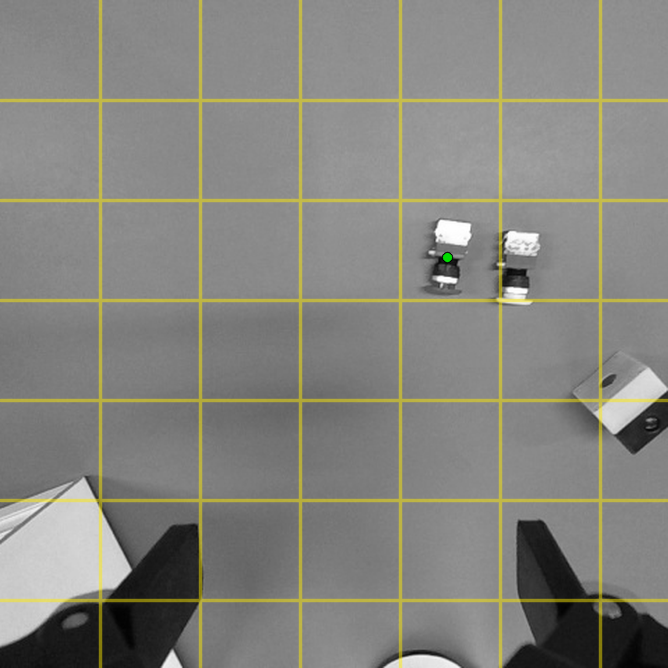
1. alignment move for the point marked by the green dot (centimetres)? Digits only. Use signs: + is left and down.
[-7.0, -9.4]
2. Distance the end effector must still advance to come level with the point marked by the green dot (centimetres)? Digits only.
41.5
